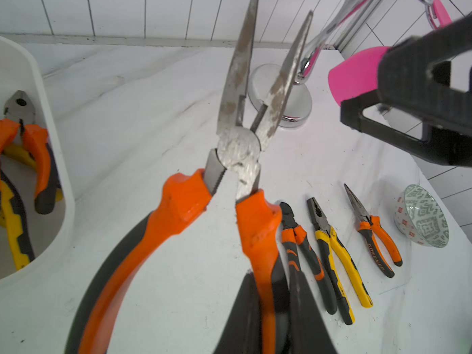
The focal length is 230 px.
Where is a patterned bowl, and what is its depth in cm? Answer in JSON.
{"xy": [427, 226], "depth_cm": 48.5}
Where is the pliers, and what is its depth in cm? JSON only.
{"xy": [371, 228], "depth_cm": 41.4}
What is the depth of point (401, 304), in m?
0.394
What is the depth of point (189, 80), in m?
0.405
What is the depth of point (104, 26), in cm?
37.4
